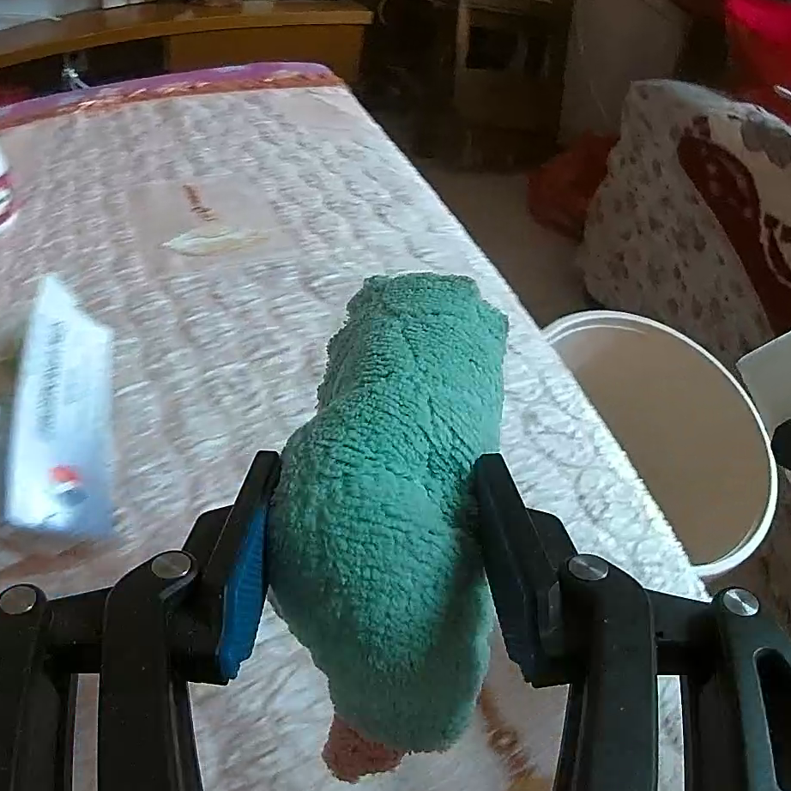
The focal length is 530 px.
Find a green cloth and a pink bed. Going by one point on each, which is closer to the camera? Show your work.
Green cloth: pixel (394, 493), depth ~ 9.7 cm
Pink bed: pixel (232, 193), depth ~ 39.7 cm
Comparison: 9.7 < 39.7
Closer to the camera: green cloth
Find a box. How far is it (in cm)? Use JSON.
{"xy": [59, 416], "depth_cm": 19.3}
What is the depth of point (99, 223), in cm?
35.5
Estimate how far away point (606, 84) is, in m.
1.35
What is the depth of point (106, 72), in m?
1.17
